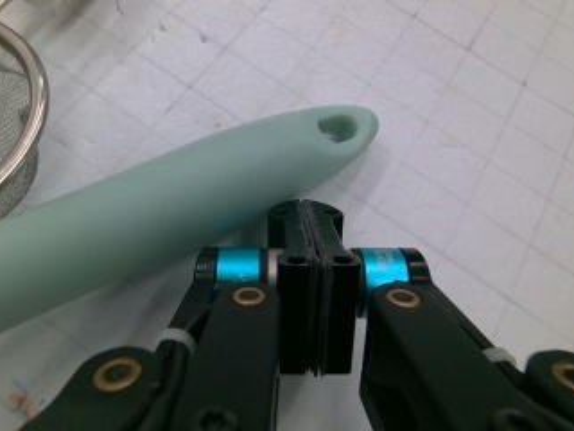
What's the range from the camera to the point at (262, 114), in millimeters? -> It's roughly 127 mm from the lens.
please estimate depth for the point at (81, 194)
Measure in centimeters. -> The camera is 8.9 cm from the point at (81, 194).
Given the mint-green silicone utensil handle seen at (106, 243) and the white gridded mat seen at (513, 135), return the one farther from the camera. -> The white gridded mat, by depth.
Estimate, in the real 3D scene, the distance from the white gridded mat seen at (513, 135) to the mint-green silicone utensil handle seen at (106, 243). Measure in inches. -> Looks like 5.5 in.
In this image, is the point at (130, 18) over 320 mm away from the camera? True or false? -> False
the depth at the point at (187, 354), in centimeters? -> The depth is 6.2 cm.
